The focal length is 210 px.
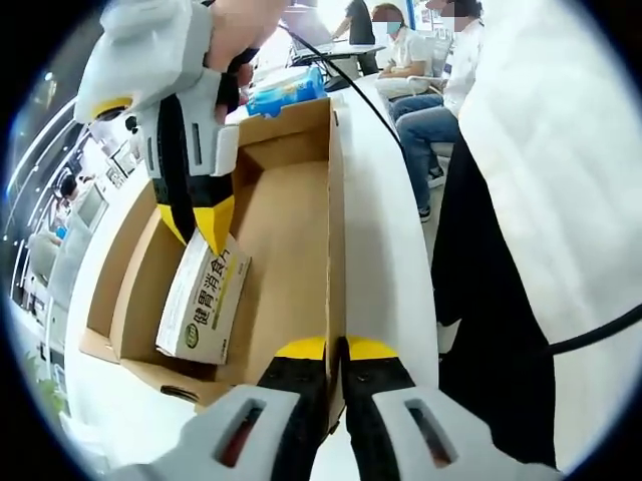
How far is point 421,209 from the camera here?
106.9 centimetres

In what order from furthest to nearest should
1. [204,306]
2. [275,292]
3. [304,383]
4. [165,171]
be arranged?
1. [275,292]
2. [204,306]
3. [165,171]
4. [304,383]

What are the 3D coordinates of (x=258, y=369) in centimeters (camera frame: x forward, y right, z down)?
(15.5, -6.5, 10.7)

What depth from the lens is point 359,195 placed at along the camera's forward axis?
0.784ft

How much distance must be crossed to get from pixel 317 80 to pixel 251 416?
347 millimetres

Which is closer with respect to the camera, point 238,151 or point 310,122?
point 310,122

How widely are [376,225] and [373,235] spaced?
1.3 cm

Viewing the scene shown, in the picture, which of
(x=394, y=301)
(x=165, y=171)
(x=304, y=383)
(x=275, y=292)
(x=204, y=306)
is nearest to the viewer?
(x=304, y=383)

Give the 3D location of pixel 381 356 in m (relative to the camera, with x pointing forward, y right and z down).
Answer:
(0.082, 0.022, 0.048)

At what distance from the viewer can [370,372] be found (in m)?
0.072

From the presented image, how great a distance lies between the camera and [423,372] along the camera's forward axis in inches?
5.30

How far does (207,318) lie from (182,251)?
0.075 m

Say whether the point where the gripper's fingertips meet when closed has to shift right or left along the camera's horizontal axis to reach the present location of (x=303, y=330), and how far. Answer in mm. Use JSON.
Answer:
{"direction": "left", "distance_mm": 22}

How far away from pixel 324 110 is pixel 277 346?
0.259 m

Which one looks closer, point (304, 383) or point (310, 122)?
point (304, 383)

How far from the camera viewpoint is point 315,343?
0.095 metres

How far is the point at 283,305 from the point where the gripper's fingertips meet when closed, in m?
0.074

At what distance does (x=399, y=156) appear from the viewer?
0.267m

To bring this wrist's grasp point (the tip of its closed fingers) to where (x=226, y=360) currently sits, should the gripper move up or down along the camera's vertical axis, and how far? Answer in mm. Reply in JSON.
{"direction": "down", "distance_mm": 58}

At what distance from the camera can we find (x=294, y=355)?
0.277 ft

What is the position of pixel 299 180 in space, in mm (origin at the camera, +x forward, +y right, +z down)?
(270, -43, -87)

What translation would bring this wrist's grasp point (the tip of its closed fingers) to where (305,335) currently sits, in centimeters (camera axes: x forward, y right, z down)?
(4.3, -2.0, 2.4)

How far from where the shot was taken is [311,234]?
0.219m

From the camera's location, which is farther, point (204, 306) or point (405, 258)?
point (405, 258)

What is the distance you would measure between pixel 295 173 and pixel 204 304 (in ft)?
0.679

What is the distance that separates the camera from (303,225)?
22.7 cm

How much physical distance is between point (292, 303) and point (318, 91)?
0.272 meters
